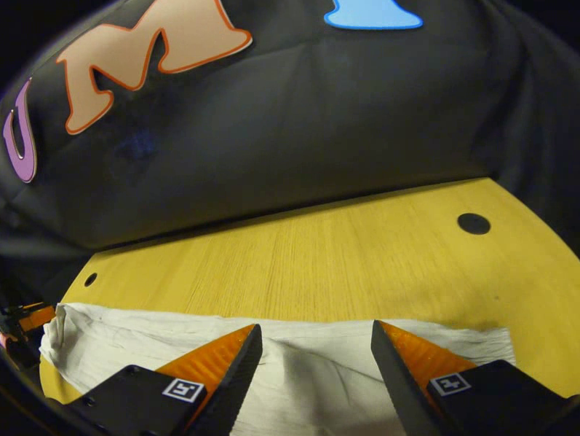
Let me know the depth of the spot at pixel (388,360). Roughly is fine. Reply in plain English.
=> It's about 9 cm away.
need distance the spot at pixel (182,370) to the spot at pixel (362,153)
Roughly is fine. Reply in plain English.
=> I'd say 37 cm.
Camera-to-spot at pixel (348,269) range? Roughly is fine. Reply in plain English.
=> I'd say 29 cm.
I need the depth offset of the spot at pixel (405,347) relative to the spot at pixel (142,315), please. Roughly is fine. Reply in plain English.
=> My estimate is -20 cm.
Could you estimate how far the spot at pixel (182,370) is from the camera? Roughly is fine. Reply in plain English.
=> 8 cm, roughly.
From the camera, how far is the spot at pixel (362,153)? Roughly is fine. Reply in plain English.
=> It's about 35 cm away.
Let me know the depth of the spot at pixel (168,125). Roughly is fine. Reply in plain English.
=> Its depth is about 32 cm.
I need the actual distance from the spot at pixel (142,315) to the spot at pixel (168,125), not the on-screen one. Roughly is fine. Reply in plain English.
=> ~35 cm
